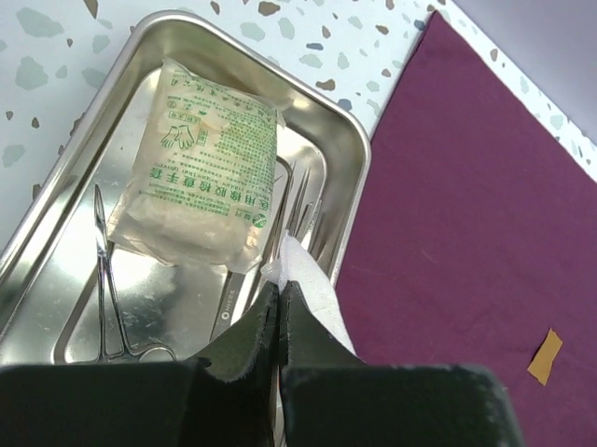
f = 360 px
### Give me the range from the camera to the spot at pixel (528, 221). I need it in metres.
Roughly 0.393 metres from the viewpoint.

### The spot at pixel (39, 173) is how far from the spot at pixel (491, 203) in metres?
About 0.376 metres, straight-line.

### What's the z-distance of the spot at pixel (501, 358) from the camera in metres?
It's about 0.338 metres away.

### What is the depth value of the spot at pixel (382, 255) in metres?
Its depth is about 0.292 metres.

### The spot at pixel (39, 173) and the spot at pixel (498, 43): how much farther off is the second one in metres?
About 0.227 metres further away.

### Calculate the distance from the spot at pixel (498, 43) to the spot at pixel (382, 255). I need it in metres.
About 0.320 metres.

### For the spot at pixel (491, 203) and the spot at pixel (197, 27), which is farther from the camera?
The spot at pixel (491, 203) is the farther one.

